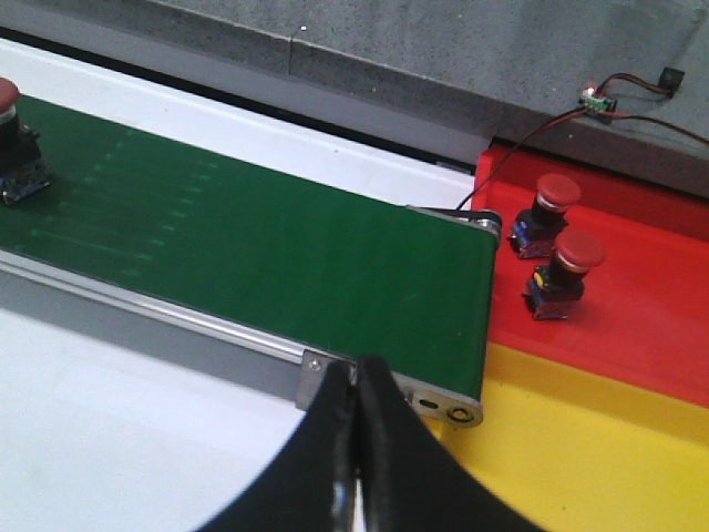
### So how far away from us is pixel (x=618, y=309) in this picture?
48.3 cm

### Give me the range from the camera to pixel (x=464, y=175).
59.0 cm

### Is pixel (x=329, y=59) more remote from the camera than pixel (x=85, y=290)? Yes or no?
yes

